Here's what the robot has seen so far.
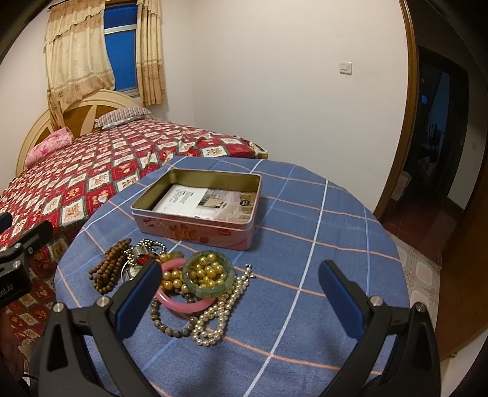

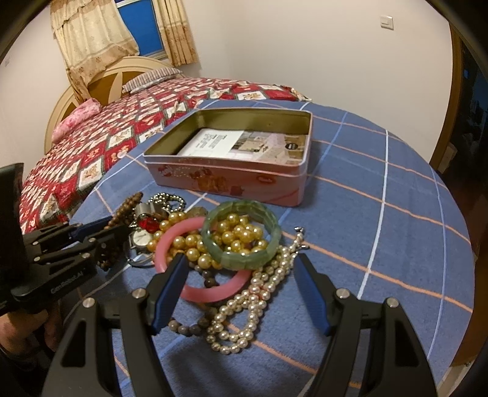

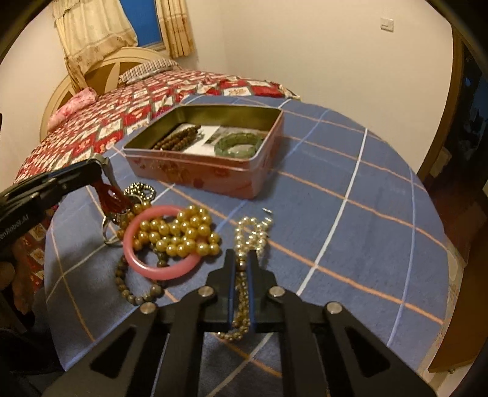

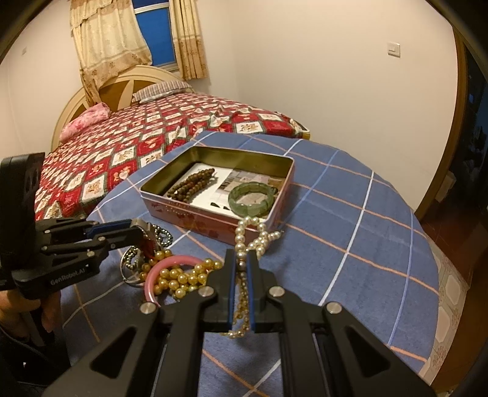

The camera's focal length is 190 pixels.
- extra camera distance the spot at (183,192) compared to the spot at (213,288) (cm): 20.4
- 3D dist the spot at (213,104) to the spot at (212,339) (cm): 97.2
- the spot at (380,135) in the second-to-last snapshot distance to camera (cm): 89.6
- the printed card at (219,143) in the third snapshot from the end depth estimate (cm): 28.3
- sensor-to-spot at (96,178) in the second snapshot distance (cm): 33.6
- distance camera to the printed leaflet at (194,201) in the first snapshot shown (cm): 35.7
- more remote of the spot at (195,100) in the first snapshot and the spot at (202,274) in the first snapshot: spot at (195,100) in the first snapshot
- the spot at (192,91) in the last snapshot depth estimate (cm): 169.5
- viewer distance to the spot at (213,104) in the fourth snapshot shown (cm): 85.0
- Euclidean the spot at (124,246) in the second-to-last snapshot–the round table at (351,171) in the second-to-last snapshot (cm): 26.9
